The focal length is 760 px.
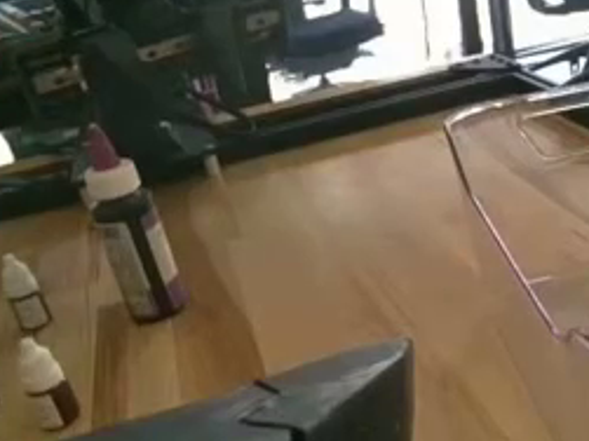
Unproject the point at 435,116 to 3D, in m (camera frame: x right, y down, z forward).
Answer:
(0.141, -0.104, 0.748)

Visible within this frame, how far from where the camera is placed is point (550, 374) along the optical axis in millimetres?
343

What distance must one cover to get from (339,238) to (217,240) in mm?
96

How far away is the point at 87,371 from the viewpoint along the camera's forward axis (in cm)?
45.4

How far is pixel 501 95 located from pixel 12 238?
459 mm

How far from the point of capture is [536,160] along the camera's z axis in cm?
58.6

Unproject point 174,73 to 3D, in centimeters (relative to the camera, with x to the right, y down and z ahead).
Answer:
(-7.7, -9.9, 55.0)

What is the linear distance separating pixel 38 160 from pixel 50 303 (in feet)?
0.898

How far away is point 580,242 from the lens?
452 millimetres

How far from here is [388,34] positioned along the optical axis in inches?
107.39

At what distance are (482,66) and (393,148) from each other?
180 millimetres

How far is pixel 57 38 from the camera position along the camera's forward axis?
0.509 m

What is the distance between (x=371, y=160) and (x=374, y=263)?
193mm

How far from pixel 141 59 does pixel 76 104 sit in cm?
5.2

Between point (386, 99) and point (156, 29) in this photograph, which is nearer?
point (156, 29)

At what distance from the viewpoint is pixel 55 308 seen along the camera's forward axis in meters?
0.539

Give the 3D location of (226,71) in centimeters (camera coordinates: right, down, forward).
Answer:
(-4.1, -9.7, 52.2)

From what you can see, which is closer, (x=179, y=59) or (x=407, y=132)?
(x=179, y=59)

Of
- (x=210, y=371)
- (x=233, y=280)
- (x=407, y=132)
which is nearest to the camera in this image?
(x=210, y=371)

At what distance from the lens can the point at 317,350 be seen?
0.414 metres

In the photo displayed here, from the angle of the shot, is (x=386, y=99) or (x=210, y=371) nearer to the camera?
(x=210, y=371)

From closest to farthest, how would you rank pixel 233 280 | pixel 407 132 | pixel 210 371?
pixel 210 371 → pixel 233 280 → pixel 407 132

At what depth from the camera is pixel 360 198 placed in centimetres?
59.8
